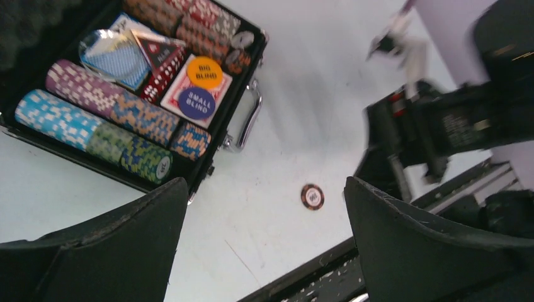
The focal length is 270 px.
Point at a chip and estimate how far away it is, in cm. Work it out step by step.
Position in the image: (312, 196)
Opposite edges: (312, 184), (312, 209)
Apparent span = 209 - 184 = 25 px
True span ~ 3.9 cm
Depth = focal length * true span / apparent span = 270 * 3.9 / 25 = 42.1 cm
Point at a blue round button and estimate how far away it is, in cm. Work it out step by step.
Position in the image: (195, 99)
Opposite edges: (178, 103), (215, 103)
Apparent span = 215 - 178 = 37 px
True span ~ 4.6 cm
Depth = focal length * true span / apparent span = 270 * 4.6 / 37 = 33.6 cm
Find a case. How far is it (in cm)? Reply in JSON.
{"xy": [69, 18], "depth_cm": 30.4}
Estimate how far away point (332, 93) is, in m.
0.497
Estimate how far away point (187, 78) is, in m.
0.359
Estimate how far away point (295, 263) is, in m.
0.372
